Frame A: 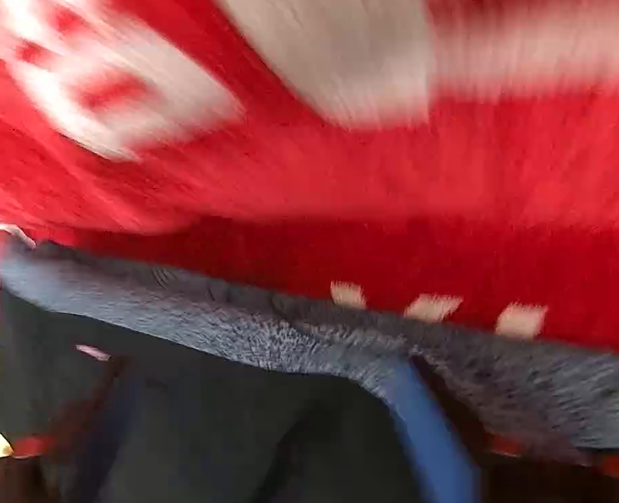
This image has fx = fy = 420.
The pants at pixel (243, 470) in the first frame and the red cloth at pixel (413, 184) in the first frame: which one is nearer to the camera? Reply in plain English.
The red cloth, I think.
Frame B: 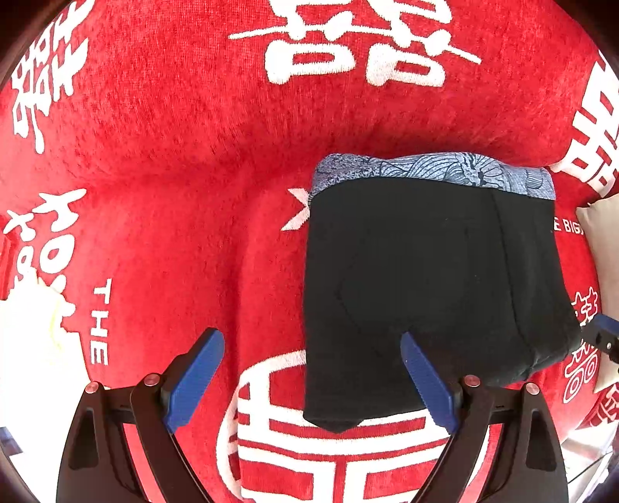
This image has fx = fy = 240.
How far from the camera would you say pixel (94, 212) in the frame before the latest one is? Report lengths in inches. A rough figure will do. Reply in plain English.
7 inches from the camera.
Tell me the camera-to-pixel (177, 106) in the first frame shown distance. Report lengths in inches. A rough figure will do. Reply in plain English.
Pixel (177, 106) in the first frame shown sits about 3 inches away.
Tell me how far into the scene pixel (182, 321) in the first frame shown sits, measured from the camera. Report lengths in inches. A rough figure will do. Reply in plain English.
Pixel (182, 321) in the first frame shown sits about 8 inches away.
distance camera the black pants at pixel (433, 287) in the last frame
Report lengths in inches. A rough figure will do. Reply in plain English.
Estimated at 6 inches.
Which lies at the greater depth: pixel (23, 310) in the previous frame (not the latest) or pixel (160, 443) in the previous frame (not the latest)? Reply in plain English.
It would be pixel (23, 310) in the previous frame (not the latest).
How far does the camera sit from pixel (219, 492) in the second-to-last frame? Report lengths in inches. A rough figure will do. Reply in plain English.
Its depth is about 7 inches.
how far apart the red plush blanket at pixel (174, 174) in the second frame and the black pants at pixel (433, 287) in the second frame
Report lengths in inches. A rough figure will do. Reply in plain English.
They're about 10 inches apart.
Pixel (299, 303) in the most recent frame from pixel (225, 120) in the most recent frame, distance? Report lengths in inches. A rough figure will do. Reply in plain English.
I get 7 inches.
